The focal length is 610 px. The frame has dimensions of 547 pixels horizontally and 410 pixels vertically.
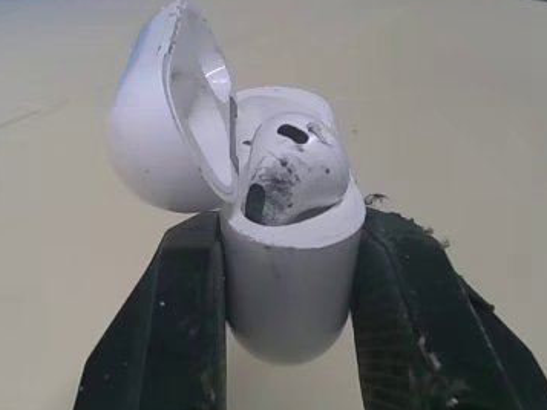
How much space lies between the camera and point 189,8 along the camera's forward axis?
88 millimetres

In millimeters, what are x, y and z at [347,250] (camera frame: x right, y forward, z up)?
(9, 77, -6)

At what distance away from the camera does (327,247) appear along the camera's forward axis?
7.5cm

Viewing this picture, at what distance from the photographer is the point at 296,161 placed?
76mm

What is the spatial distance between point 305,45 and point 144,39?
33.9cm

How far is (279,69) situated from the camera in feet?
1.20

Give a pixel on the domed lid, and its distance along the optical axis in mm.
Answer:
[153,120], 72 mm

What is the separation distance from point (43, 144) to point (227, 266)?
220 millimetres

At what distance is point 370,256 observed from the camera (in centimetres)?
7.8

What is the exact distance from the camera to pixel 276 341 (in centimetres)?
8.4

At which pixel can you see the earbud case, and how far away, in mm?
[284,296], 78 mm

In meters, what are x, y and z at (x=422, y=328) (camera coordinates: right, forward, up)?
(0.016, 0.065, -0.013)

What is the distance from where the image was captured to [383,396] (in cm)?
7.3

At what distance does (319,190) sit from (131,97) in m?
0.03

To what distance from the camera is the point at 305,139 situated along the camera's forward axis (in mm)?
78
